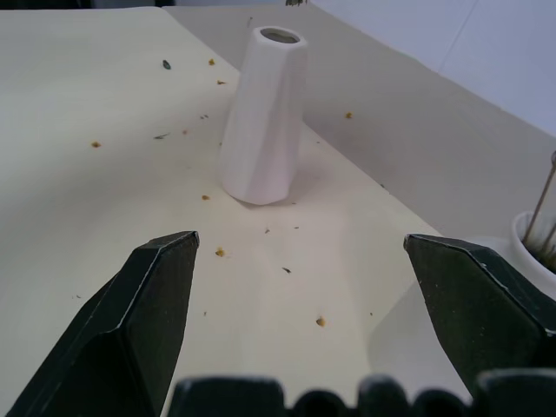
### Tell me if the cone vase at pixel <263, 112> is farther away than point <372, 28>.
No

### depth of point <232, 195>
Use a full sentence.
The estimated depth of point <232, 195> from the camera is 12.9 in.

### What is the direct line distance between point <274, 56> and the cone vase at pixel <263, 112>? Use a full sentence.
Measured in 3D, the distance from point <274, 56> to the cone vase at pixel <263, 112> is 1.6 in.

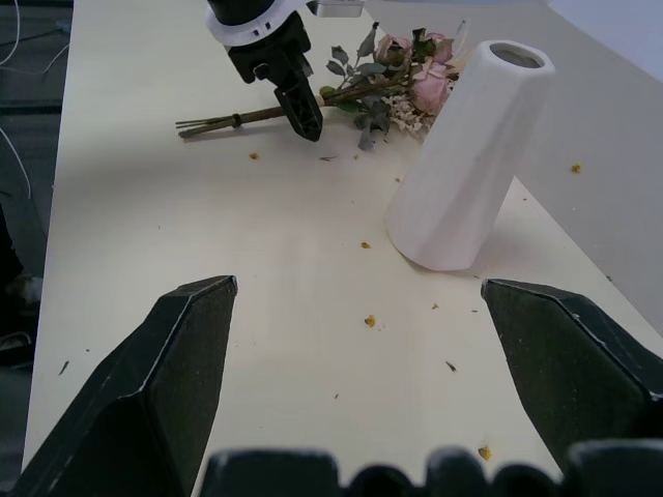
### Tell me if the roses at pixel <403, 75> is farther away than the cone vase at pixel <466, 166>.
Yes

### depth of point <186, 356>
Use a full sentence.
The estimated depth of point <186, 356> from the camera is 2.8 in.

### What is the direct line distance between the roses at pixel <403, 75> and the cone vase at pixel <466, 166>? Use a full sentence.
Measured in 3D, the distance from the roses at pixel <403, 75> to the cone vase at pixel <466, 166> is 8.1 in.

